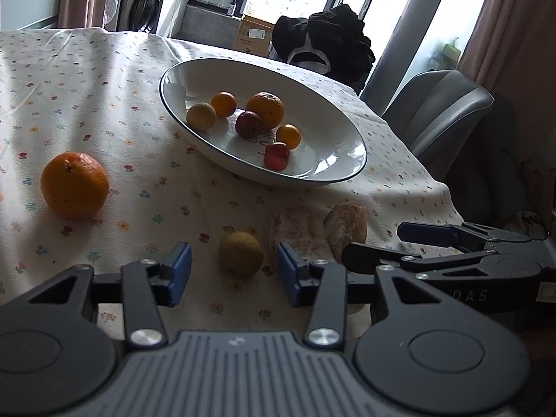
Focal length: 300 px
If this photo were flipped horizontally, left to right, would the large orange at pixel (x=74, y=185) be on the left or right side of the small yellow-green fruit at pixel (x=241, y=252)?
Right
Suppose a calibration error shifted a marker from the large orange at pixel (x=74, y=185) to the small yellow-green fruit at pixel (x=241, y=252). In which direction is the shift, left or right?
Right
